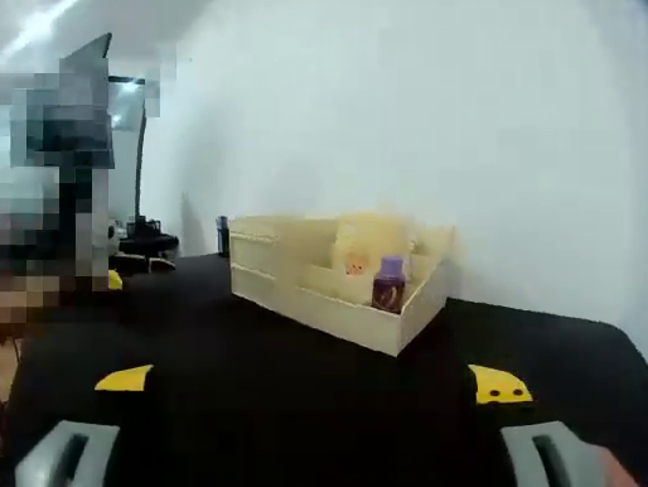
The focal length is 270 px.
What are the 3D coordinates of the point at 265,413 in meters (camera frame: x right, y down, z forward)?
(-0.047, 0.140, 0.184)

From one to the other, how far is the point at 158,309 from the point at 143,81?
270.7cm

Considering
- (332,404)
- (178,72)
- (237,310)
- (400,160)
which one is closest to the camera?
(332,404)

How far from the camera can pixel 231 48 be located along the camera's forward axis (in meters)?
0.930

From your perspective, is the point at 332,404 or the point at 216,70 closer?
the point at 332,404

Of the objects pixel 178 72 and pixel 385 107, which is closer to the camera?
pixel 385 107

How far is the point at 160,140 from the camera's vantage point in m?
1.586

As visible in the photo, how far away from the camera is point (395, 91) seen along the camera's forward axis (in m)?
0.518

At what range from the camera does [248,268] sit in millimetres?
458

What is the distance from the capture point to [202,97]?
111.1 centimetres

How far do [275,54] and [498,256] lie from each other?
0.902 meters

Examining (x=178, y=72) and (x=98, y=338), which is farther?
(x=178, y=72)

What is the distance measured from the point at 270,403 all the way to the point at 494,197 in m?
0.482

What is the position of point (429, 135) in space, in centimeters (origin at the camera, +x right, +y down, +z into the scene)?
(21.7, -22.2, 48.6)

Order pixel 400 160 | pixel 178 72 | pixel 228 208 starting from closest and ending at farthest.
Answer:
pixel 400 160, pixel 228 208, pixel 178 72

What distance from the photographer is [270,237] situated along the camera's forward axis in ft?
1.328

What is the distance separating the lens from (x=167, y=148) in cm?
147.0

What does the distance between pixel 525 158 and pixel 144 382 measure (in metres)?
0.564

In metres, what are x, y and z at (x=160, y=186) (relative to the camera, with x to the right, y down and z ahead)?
(-1.131, -0.407, 1.577)

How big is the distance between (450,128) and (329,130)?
1.021ft

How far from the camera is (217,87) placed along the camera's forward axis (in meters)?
1.011

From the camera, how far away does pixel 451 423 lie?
163mm

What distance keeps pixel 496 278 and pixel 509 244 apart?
7.1cm
